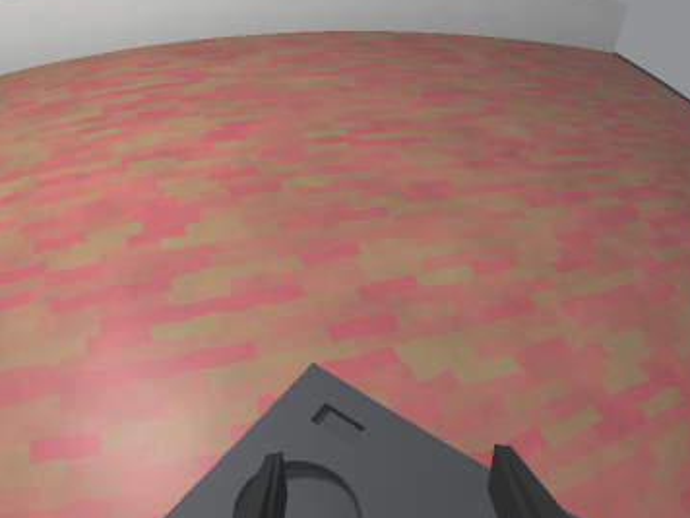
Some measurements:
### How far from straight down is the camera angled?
~48°

